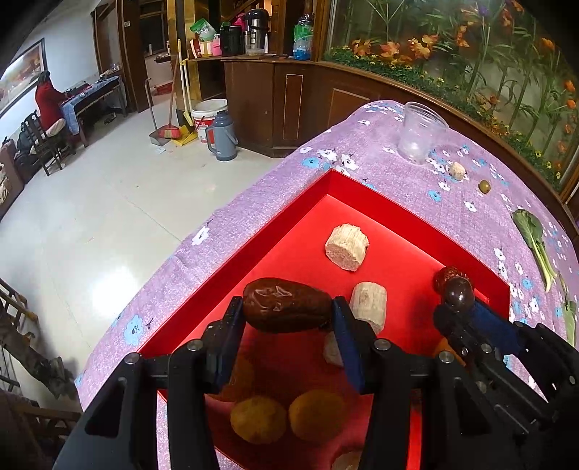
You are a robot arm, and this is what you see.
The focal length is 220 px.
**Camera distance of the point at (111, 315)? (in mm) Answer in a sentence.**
Relative to the camera, the point at (111, 315) sits at a depth of 824 millimetres.

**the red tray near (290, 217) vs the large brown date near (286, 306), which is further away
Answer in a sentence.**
Given the red tray near (290, 217) and the large brown date near (286, 306), the farther one from the lens is the red tray.

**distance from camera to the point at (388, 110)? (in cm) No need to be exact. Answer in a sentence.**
The distance between the lens and the point at (388, 110) is 43 centimetres.

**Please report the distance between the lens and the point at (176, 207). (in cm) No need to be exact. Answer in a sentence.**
From where the picture was taken, the point at (176, 207) is about 124 centimetres away.

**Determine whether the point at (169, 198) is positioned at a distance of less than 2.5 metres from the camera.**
Yes

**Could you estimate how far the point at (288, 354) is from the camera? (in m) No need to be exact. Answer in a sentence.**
The z-distance from the camera to the point at (288, 354) is 0.14 metres.

